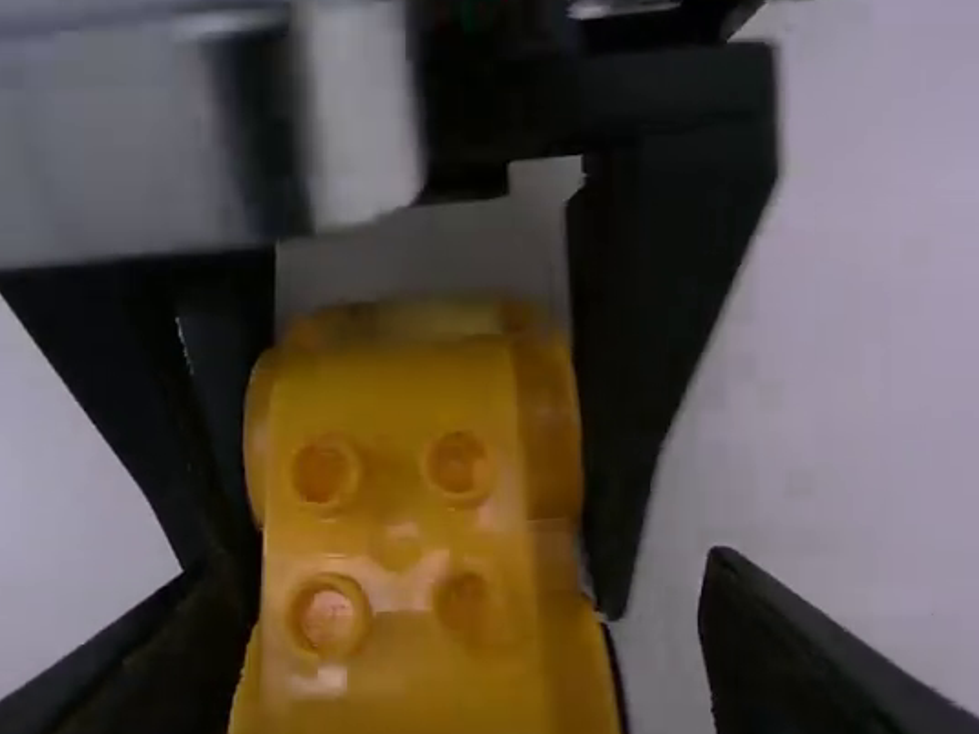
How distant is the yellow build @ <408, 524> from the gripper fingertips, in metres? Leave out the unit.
0.014
